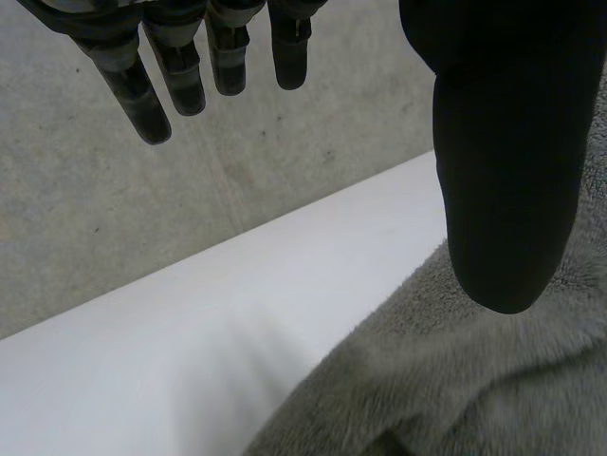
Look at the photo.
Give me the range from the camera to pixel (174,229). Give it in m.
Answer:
Around 0.620 m.
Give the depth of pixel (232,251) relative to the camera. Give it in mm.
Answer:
Around 604 mm.
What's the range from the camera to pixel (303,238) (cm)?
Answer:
Around 56.8 cm.
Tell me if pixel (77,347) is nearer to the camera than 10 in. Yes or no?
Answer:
No.
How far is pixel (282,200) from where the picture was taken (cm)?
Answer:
Around 69.4 cm.
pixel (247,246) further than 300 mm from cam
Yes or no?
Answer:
Yes.
